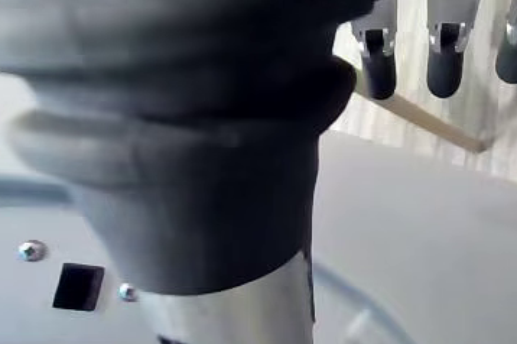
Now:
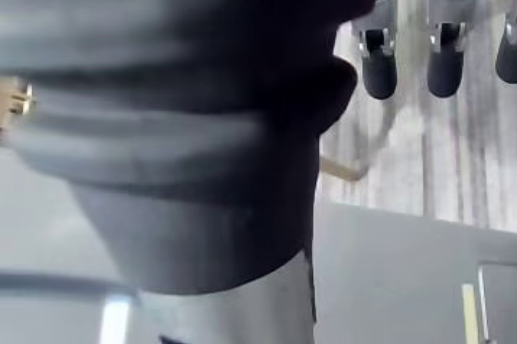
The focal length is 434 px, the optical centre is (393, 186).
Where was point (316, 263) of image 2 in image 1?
[424, 229]
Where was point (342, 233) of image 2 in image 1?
[456, 199]
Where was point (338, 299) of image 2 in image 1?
[444, 272]
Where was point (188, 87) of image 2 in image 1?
on the gripper
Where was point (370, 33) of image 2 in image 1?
on the gripper
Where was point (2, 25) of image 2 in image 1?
on the gripper
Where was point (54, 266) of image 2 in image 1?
hidden
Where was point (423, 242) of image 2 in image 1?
out of view
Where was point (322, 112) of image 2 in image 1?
on the gripper
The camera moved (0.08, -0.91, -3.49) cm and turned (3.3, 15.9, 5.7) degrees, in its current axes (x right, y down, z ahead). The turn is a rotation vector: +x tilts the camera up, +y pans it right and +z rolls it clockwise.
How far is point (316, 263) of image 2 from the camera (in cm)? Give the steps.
Same point in image 1: (424, 229)
Lens distortion: small
Corrected for the turn = (424, 229) rotated by (-3.3, -15.9, -5.7) degrees = (308, 258)
Disparity in x = 308 - 316 = -8 px, too small to triangulate
Depth by eye ≈ 28.8 cm
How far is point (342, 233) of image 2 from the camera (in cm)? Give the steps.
Same point in image 1: (456, 199)
Lens distortion: small
Corrected for the turn = (456, 199) rotated by (-3.3, -15.9, -5.7) degrees = (337, 224)
Disparity in y = 224 - 233 = -9 px, too small to triangulate
Depth by eye ≈ 30.8 cm
